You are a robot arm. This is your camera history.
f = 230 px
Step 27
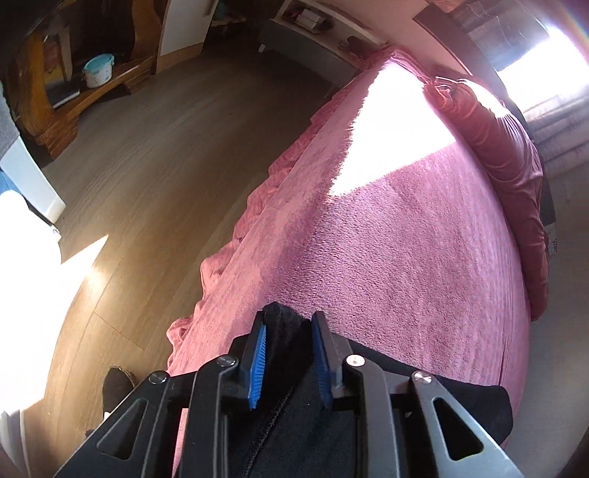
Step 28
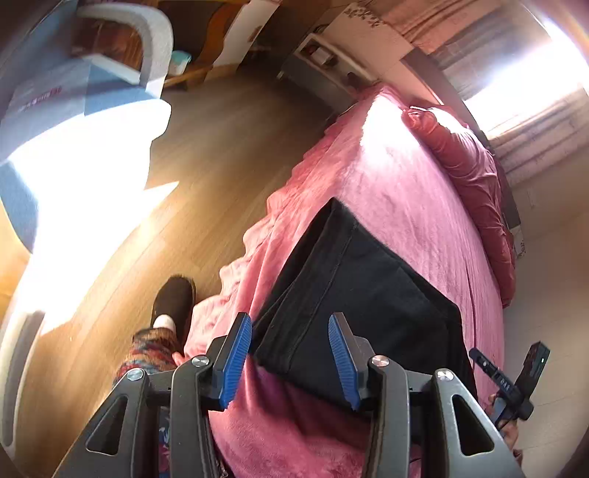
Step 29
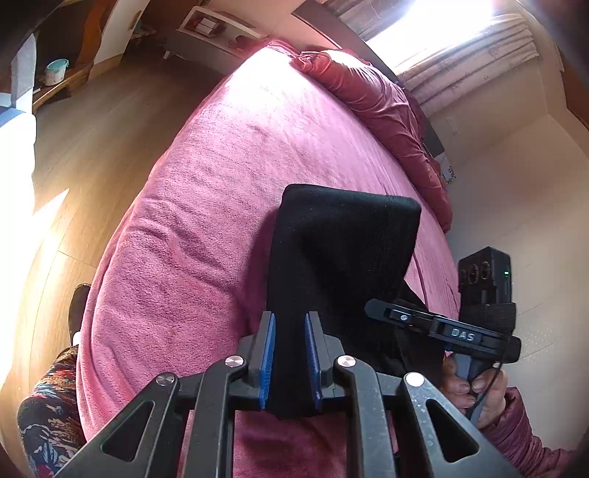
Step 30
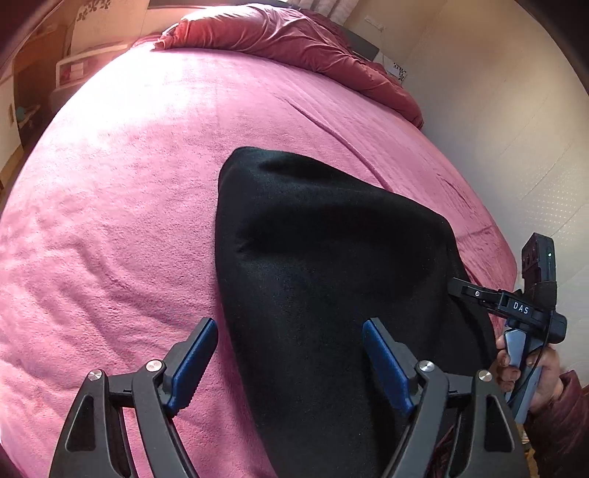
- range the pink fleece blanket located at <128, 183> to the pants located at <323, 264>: 166 millimeters
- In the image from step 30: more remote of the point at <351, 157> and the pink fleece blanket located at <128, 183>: the point at <351, 157>
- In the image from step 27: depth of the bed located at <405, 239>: 173 millimeters
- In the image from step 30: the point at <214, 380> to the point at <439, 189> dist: 600 millimeters
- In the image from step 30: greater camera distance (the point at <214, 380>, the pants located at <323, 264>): the pants located at <323, 264>
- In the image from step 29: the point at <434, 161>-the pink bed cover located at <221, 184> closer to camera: the pink bed cover located at <221, 184>
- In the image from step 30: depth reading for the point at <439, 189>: 465 millimeters
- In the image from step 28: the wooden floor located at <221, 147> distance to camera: 779 millimeters
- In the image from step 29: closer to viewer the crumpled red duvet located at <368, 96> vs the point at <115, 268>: the point at <115, 268>
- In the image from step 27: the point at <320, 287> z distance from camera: 137 millimeters
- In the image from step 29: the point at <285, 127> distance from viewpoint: 359 millimeters
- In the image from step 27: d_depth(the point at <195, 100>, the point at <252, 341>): 530 millimeters
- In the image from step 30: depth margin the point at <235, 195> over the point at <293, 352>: 47 millimeters
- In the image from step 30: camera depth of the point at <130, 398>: 52 millimeters
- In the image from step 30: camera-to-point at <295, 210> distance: 144 millimeters
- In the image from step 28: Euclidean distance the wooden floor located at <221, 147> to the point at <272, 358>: 832 millimeters
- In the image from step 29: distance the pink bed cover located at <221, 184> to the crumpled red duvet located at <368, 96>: 974 millimeters
